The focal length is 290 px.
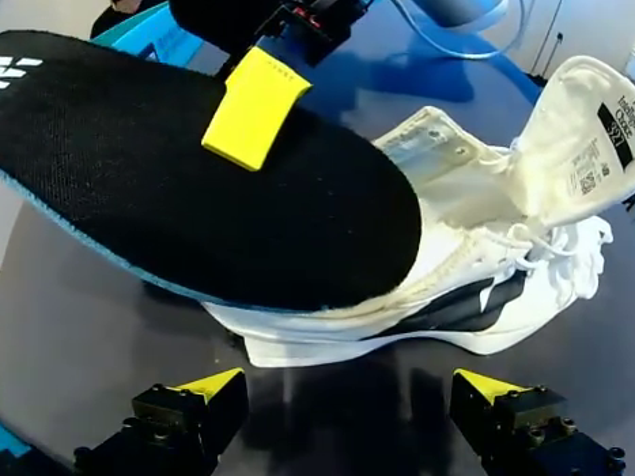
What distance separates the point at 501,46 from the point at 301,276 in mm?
2462

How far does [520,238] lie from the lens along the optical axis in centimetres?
9.7

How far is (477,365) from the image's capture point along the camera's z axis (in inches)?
6.32

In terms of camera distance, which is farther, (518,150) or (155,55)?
(155,55)

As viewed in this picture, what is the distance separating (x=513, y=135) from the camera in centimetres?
27.8

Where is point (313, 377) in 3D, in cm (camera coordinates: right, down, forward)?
(-0.4, 8.9, 16.9)

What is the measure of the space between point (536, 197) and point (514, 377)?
0.424 ft

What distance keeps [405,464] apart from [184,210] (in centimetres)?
18.4

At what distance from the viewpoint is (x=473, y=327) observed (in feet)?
0.428

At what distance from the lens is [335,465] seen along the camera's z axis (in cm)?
13.8

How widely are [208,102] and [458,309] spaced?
5.25 inches

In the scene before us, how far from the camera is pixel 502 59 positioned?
0.411 meters

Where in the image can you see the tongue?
(592, 123)

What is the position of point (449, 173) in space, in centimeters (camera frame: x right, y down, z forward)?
(6.4, -3.3, 12.9)

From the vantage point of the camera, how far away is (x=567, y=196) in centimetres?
9.5

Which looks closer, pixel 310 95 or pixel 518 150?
pixel 518 150

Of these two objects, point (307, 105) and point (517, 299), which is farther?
point (307, 105)

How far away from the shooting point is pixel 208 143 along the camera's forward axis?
7.9cm
